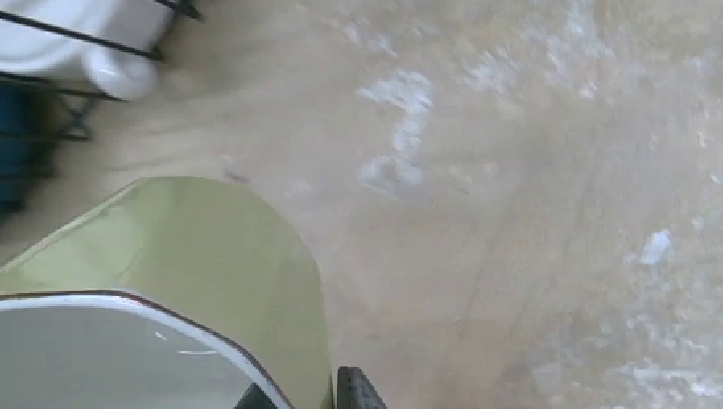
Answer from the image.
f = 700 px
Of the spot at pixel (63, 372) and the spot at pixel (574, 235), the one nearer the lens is the spot at pixel (63, 372).
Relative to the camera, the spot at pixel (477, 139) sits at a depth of 307 mm.
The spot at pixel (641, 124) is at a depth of 291 mm.
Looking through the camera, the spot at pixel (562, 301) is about 302 mm away.
